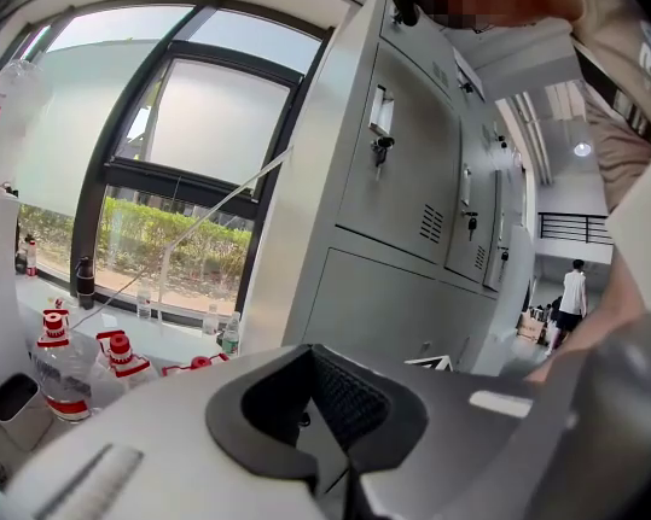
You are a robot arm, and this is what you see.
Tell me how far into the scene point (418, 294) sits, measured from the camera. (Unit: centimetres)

34.2 centimetres

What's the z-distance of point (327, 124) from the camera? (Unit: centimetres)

26.5 centimetres

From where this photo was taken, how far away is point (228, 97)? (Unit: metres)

0.725 metres

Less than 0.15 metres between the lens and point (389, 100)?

No

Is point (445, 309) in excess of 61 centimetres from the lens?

No

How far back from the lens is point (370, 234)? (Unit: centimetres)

26.8 centimetres

